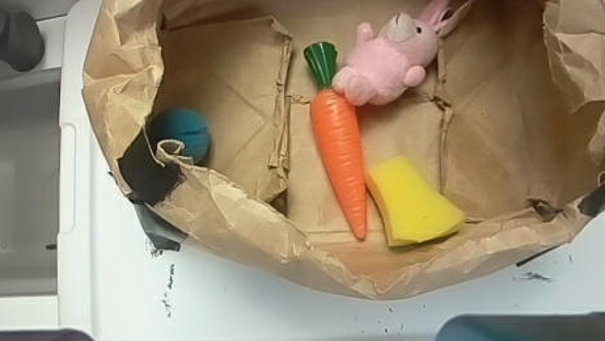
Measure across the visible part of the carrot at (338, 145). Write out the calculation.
True span ≈ 12.7 cm
Endpoints: (320, 43), (356, 237)
Apparent span = √((356 − 320)² + (237 − 43)²) = 197 px
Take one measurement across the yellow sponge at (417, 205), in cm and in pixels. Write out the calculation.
True span ≈ 5.3 cm
Endpoints: (399, 156), (430, 240)
Apparent span = √((430 − 399)² + (240 − 156)²) = 90 px
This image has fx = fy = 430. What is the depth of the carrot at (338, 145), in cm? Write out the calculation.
Distance = focal length × true span / apparent span = 430 × 12.7 / 197 = 27.7 cm
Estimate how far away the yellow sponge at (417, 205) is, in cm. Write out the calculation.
Distance = focal length × true span / apparent span = 430 × 5.3 / 90 = 25.3 cm
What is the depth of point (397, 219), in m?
0.255
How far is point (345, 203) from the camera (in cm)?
27.4
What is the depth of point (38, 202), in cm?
33.8
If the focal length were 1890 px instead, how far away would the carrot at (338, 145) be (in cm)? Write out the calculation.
Distance = focal length × true span / apparent span = 1890 × 12.7 / 197 = 121.8 cm
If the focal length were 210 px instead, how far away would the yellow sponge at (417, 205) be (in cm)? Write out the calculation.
Distance = focal length × true span / apparent span = 210 × 5.3 / 90 = 12.4 cm
